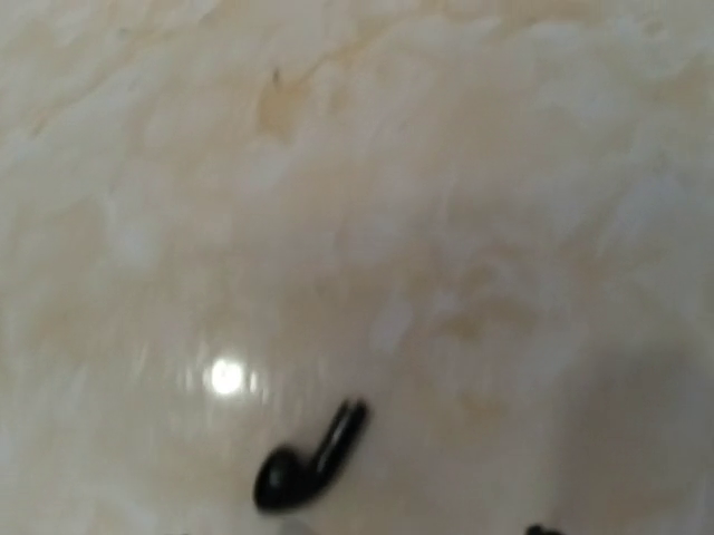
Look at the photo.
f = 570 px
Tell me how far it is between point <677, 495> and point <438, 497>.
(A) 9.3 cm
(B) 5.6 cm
B

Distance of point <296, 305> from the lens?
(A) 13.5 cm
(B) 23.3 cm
A

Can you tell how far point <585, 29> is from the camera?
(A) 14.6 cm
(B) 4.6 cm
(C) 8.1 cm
A

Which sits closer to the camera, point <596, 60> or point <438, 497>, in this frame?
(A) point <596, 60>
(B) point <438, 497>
B

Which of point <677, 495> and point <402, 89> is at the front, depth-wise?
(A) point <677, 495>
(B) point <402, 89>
A

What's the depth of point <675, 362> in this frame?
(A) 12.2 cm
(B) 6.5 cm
A

